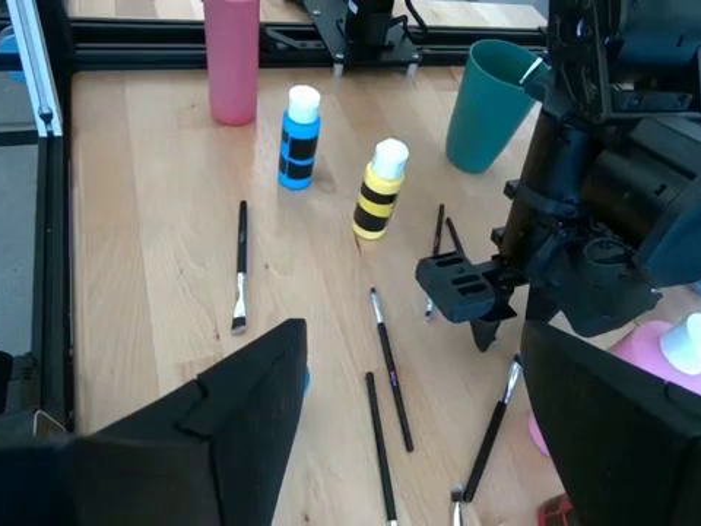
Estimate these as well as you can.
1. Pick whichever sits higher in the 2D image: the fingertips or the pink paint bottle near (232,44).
The pink paint bottle near (232,44).
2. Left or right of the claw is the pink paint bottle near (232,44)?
Left.
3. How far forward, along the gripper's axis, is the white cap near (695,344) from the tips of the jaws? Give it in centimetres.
12.1 cm.
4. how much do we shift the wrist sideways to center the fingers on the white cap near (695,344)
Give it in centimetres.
Right: 15.8 cm.
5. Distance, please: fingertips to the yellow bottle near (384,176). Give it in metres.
0.296 m.
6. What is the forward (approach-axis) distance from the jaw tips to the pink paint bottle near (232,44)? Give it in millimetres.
386 mm.
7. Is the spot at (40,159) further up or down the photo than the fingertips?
Up.
